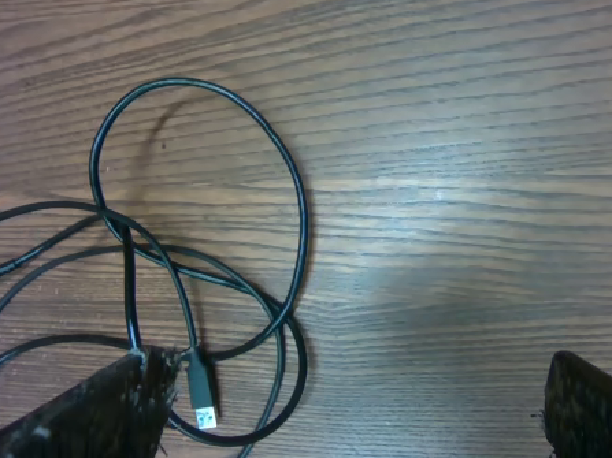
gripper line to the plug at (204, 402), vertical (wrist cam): 143 mm down
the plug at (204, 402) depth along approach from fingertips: 119 mm
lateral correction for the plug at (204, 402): 96 mm to the left
